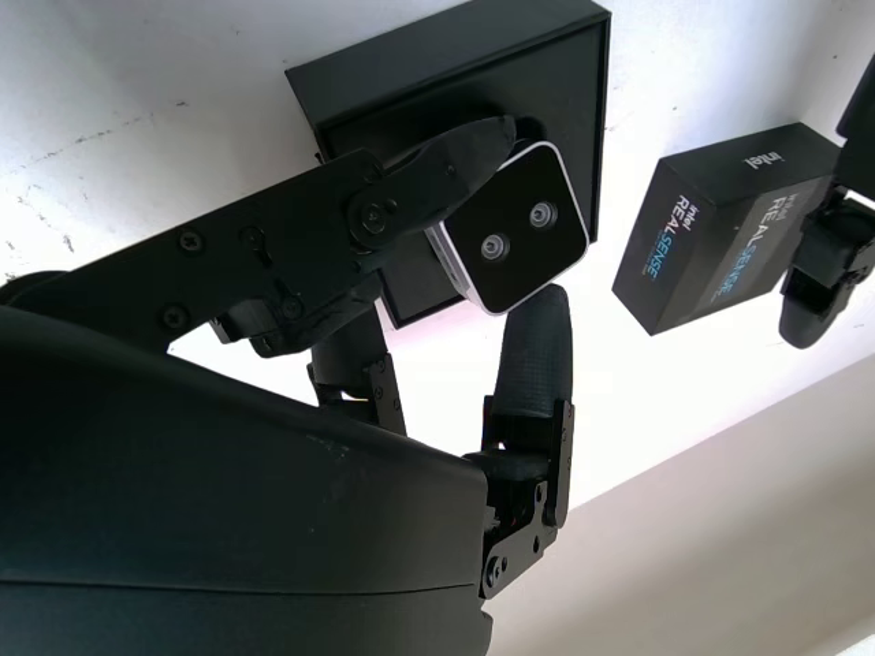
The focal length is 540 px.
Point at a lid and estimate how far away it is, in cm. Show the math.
Position in the image: (722, 245)
Endpoints: (660, 332), (769, 130)
Size in pixels = sqrt((769 - 660)^2 + (332 - 130)^2) = 230 px
Physical size ≈ 10.8 cm
Distance from the camera = focal length * physical size / size in pixels = 540 * 10.8 / 230 = 25.4 cm
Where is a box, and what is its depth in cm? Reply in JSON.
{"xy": [548, 69], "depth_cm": 14.5}
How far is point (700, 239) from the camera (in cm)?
23.4
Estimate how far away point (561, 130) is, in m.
0.161
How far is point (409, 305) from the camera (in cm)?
19.5
